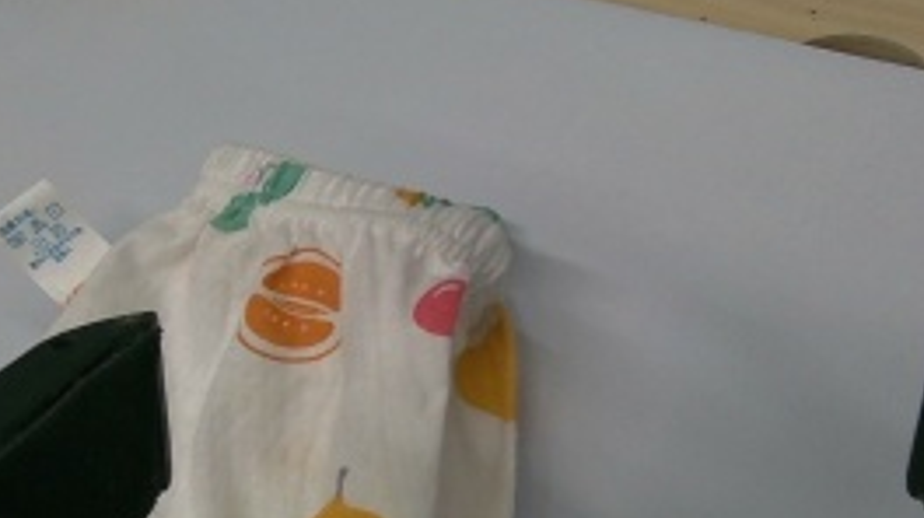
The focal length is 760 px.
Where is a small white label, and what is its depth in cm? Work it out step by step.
Location: (47, 236)
Edge pixels: (12, 203), (87, 277)
Size in pixels = √((87 − 12)² + (277 − 203)²) = 105 px
True size ≈ 3.1 cm
Depth = focal length × true size / size in pixels = 760 × 3.1 / 105 = 22.4 cm
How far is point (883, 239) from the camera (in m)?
0.186
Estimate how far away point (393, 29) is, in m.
0.280
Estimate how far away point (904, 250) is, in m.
0.183
